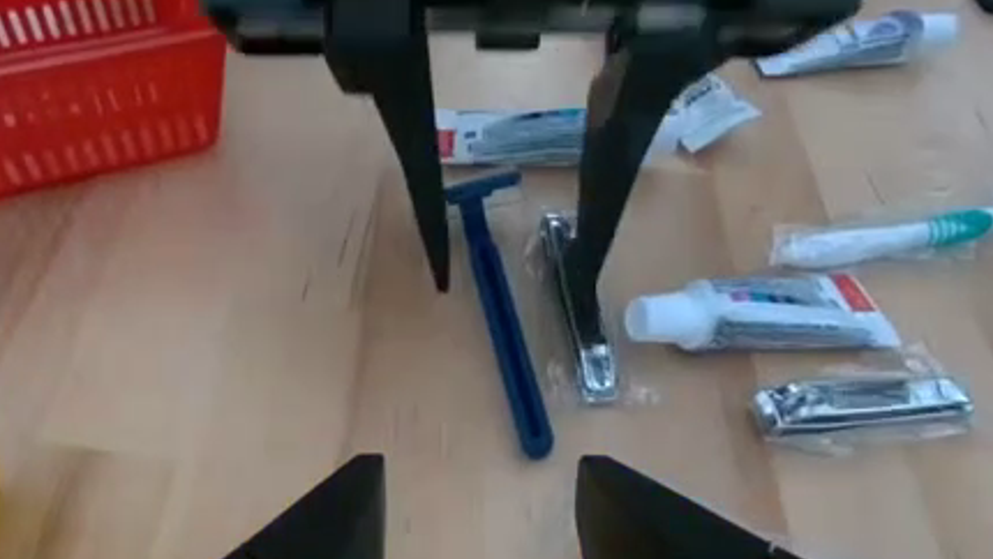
If the box drawn around the silvery packet at (862, 405) is expanded until it covers the blue razor at (497, 310) too, which vertical edge of the box stays where it was, the left or right one?
right
From the camera's view, does putting your hand on the left side of the silvery packet at (862, 405) and pushing move the silvery packet at (862, 405) toward the blue razor at (497, 310)?
no
Hit the toothpaste tube at (753, 310) from its right side, as seen in the image: would it move toward the picture's middle?
yes
Which direction, right or left, would the toothpaste tube at (753, 310) travel in this view if relocated to the gripper's other side?
left
